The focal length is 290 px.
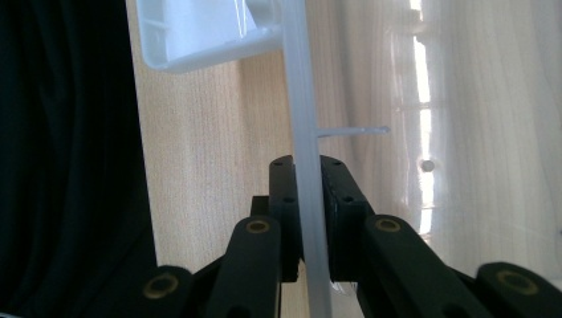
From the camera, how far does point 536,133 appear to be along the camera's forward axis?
0.157 meters

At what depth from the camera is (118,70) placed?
188 mm

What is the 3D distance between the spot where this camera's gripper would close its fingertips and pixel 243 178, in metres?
0.057

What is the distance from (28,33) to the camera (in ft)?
0.518

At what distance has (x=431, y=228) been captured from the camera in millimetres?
161

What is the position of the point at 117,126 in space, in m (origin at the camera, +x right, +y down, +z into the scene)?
(-0.109, -0.022, 0.191)

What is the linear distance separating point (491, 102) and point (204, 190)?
16.5 centimetres

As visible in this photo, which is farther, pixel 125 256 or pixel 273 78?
pixel 125 256

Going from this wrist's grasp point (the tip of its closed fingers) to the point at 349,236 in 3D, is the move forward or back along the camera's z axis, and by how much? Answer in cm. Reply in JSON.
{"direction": "back", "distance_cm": 3.7}

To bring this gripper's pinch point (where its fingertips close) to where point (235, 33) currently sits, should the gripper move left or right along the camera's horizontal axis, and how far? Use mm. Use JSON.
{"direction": "left", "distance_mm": 21}

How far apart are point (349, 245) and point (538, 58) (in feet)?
0.539

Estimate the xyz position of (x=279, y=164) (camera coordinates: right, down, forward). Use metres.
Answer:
(-0.001, 0.002, 0.112)

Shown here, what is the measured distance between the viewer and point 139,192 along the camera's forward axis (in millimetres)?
214

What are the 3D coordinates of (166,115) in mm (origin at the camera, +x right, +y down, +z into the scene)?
(-63, -24, 160)

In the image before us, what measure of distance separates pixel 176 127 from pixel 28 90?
83mm

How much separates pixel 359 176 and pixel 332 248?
0.090m

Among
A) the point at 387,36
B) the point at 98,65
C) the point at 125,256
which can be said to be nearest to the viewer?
the point at 387,36

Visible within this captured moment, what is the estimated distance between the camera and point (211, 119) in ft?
0.523

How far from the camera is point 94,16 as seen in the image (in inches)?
7.12

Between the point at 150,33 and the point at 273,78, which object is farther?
the point at 273,78

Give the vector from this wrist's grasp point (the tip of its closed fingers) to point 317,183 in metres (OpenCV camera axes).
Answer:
(-0.001, -0.001, -0.047)

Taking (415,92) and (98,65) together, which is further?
(98,65)

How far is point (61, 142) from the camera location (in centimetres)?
16.9

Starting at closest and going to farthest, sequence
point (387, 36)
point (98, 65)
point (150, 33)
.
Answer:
point (150, 33) < point (387, 36) < point (98, 65)

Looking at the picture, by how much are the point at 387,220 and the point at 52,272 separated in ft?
0.725

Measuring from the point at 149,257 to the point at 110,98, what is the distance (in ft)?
0.408

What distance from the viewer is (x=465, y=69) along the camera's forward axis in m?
0.156
